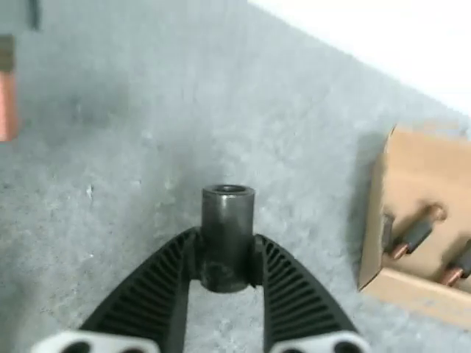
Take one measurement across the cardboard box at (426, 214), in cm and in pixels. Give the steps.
Physical span ≈ 15.8 cm
Endpoints: (413, 310), (437, 137)
Span in the image = √((437 − 413)² + (310 − 137)²) = 175 px
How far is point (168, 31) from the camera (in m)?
0.466
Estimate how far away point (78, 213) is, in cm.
30.4
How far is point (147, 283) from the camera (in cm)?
9.2
